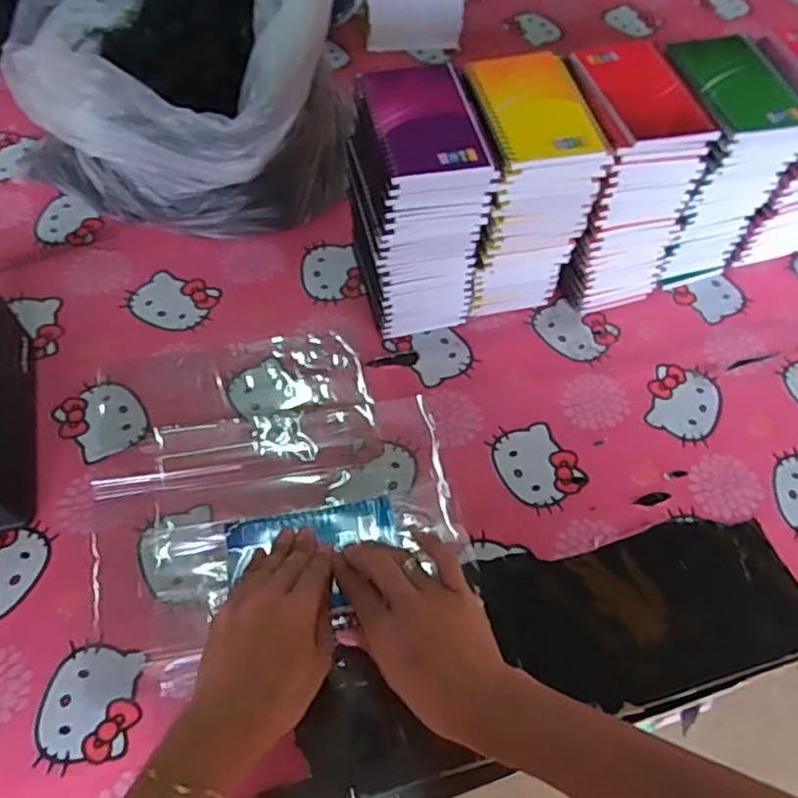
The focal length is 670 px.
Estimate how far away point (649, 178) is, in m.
0.602
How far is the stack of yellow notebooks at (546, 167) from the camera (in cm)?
63.7
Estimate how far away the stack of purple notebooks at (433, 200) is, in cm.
61.9
